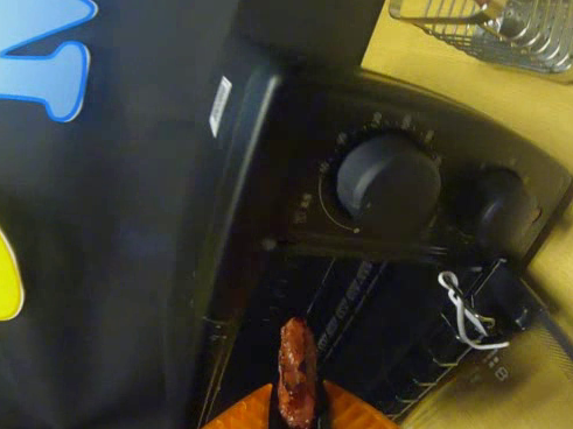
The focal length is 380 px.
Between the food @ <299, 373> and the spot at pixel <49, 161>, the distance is 18.5 inches.
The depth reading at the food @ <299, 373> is 4.2 inches.
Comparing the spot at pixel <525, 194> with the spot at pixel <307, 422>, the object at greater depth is the spot at pixel <525, 194>.
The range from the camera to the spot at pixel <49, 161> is 16.6 inches.
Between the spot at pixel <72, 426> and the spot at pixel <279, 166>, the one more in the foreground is the spot at pixel <279, 166>.
